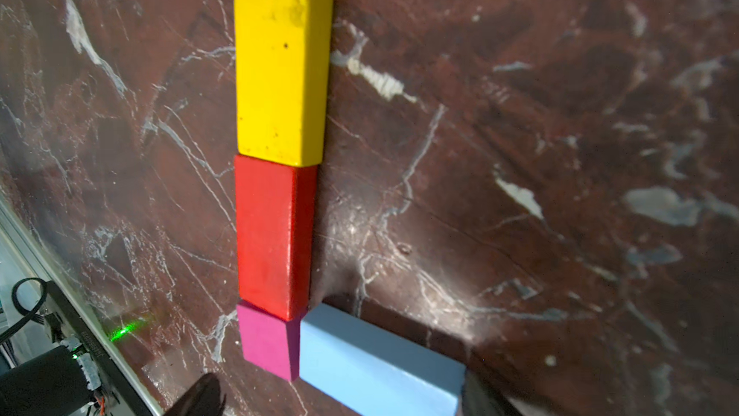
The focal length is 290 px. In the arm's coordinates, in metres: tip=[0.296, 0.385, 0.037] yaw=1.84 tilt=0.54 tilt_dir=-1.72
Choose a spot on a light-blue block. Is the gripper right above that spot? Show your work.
Light-blue block: pixel (378, 388)
Where the gripper would land: (356, 364)
Error right in the image ≈ 0.009 m
Error up in the image ≈ -0.006 m
Image right, in the arm's axes = (cos(yaw), sin(yaw)) = (cos(1.84), sin(1.84)) = (-0.266, 0.964)
Image up, in the arm's axes = (-sin(yaw), cos(yaw)) = (-0.964, -0.266)
Move = error right × image right + error up × image up = 0.009 × (-0.266, 0.964) + (-0.006) × (-0.964, -0.266) = (0.003, 0.010) m
Goal = tip + move = (0.296, 0.385) + (0.003, 0.010) = (0.299, 0.395) m
Length of the move = √(0.003² + 0.010²) = 0.010 m
Lined up (within 0.02 m)? 0.010 < 0.02, so yes
